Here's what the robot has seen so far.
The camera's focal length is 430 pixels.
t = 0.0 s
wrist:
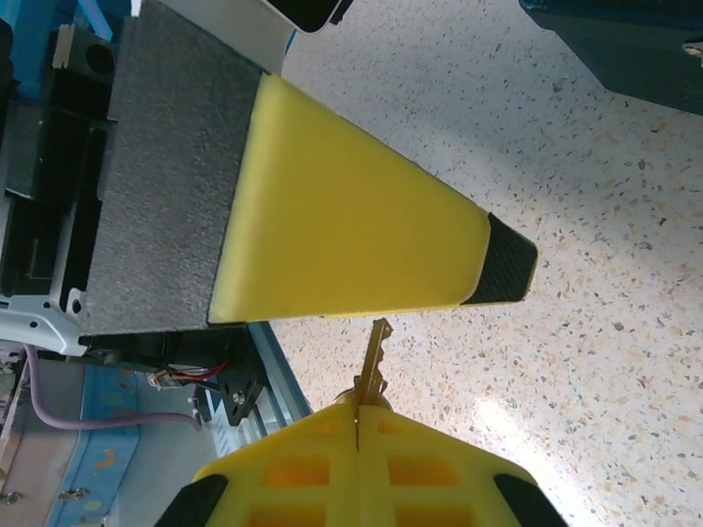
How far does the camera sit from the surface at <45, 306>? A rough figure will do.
36 cm or so.
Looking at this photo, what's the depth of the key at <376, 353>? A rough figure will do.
The key at <376, 353> sits about 10 cm away.
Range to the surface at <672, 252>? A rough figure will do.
Looks like 18 cm.
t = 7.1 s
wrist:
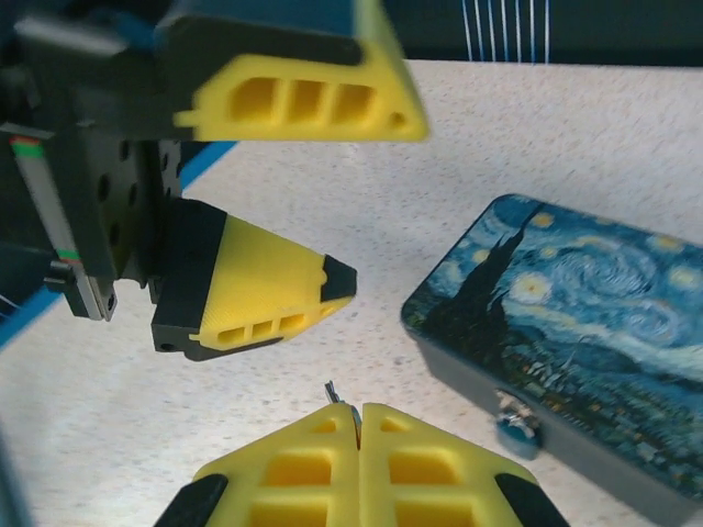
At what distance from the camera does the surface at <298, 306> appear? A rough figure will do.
I'd say 16 cm.
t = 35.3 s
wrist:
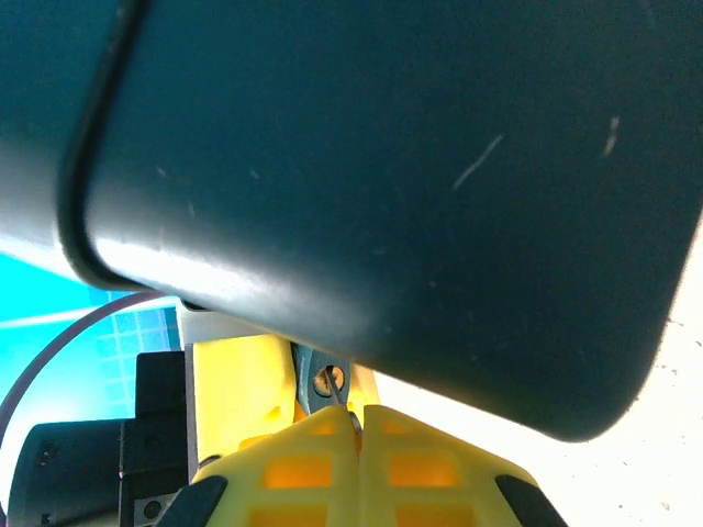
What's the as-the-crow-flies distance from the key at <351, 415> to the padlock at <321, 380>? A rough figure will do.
Looks like 3 cm.
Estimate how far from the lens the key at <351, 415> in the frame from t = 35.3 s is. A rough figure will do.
Looks like 8 cm.
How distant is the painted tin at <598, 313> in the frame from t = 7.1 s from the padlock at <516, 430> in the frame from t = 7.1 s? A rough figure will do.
~8 cm
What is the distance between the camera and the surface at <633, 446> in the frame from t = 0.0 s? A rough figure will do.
Around 17 cm.
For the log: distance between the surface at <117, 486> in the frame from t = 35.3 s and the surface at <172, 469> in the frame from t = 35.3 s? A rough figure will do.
Around 7 cm, point to point.
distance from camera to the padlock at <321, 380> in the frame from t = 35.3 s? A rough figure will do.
It's about 12 cm away.
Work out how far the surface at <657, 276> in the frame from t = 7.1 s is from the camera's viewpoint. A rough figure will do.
23 cm from the camera.
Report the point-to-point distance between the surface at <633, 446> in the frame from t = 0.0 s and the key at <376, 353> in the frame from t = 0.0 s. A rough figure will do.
About 14 cm.
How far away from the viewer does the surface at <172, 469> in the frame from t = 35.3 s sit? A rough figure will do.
Roughly 16 cm.
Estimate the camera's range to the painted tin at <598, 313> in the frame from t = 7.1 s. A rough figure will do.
It's about 23 cm away.
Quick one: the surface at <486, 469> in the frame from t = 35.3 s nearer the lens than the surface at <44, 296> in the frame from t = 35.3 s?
yes
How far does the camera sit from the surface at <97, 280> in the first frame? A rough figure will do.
7 cm, roughly.
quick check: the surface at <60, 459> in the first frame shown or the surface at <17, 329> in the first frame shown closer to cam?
The surface at <17, 329> in the first frame shown sits closer.
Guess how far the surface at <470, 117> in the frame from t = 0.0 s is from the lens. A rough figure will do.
Around 29 cm.
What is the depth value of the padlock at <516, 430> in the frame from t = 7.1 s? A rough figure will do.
Looks like 25 cm.
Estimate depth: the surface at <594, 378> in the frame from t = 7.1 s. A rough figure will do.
I'd estimate 21 cm.
